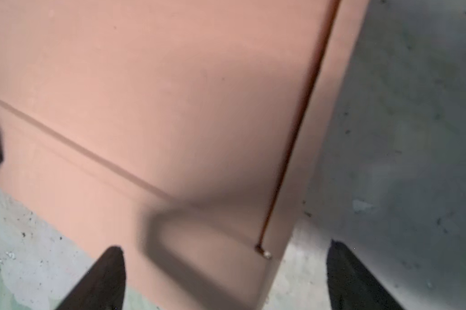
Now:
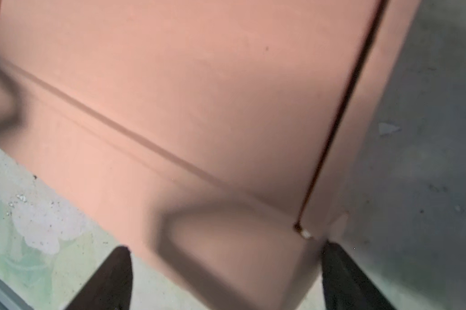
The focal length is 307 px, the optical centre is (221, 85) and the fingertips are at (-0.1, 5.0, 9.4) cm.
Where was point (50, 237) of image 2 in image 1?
[40, 295]
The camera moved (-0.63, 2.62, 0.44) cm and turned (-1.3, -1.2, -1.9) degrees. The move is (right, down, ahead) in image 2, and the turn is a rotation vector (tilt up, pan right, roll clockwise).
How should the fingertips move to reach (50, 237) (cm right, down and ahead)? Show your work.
Same point in image 1: (40, 295)
Lens distortion: small, but non-square pixels can throw off triangulation
Depth ≈ 19.8 cm
Right of the camera ≈ -11.1 cm
Down from the camera ≈ 9.2 cm
From the fingertips = (right, down, depth) − fingertips = (-11.1, 9.2, 19.8) − (-0.1, 5.0, 9.4) = (-11.0, 4.2, 10.4) cm
If I closed now, would that point be between the fingertips? no
